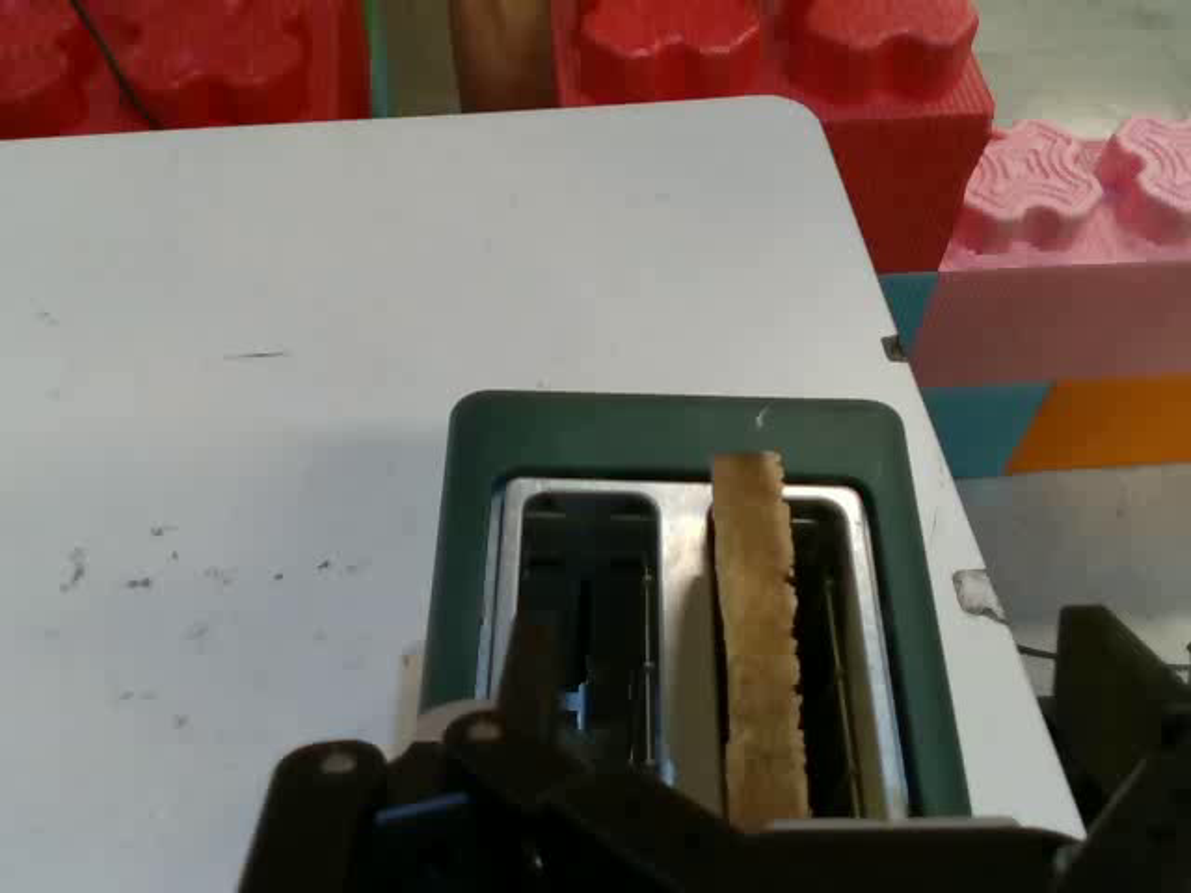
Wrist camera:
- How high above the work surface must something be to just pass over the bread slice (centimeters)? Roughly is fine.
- It reaches 22cm.
